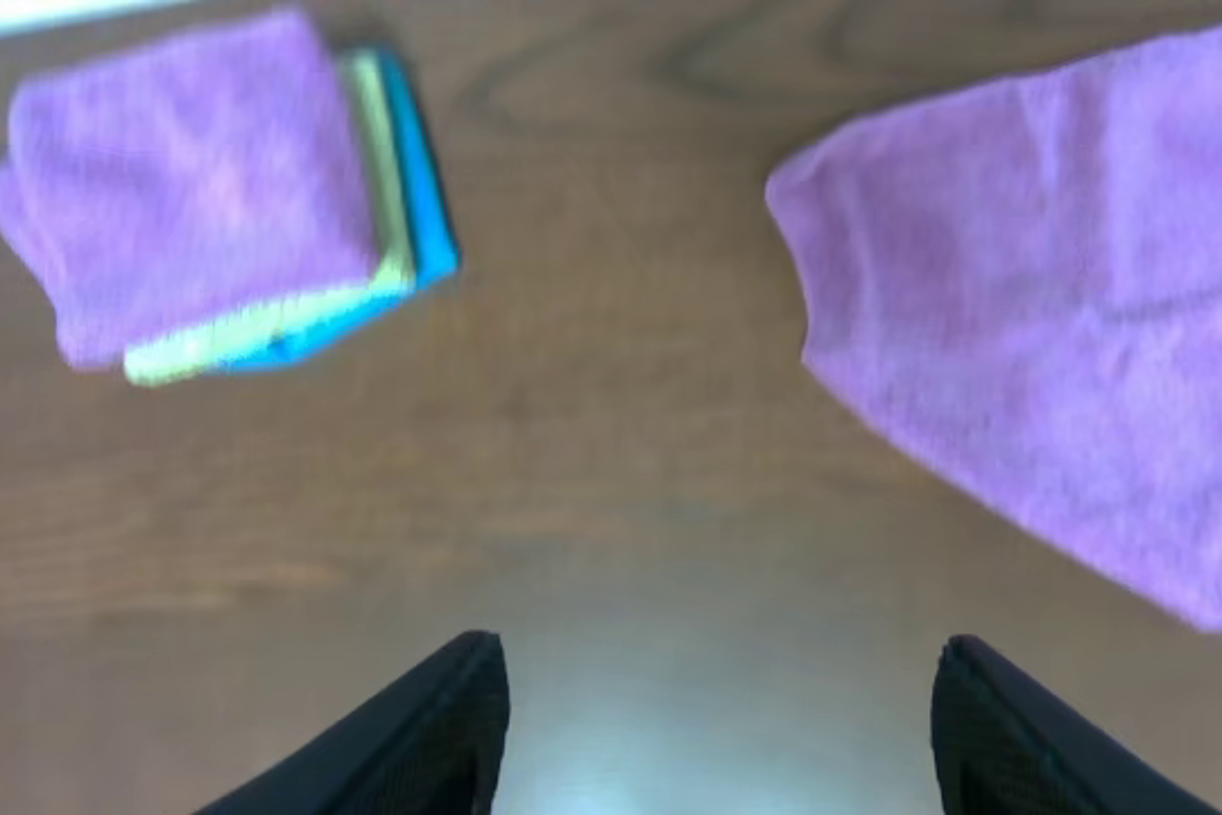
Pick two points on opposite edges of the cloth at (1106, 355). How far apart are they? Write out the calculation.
True size: about 28.6 cm
Endpoints: (1027, 78), (1180, 614)
Size in pixels = sqrt((1180 - 1027)^2 + (614 - 78)^2) = 557 px
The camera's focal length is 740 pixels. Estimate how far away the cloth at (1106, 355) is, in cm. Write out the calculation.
Depth = focal length * true size / size in pixels = 740 * 28.6 / 557 = 38.0 cm
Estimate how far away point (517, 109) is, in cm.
41.1
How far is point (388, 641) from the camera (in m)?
0.369
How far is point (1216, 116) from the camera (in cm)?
38.8
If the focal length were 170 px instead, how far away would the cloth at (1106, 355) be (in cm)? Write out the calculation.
Depth = focal length * true size / size in pixels = 170 * 28.6 / 557 = 8.7 cm
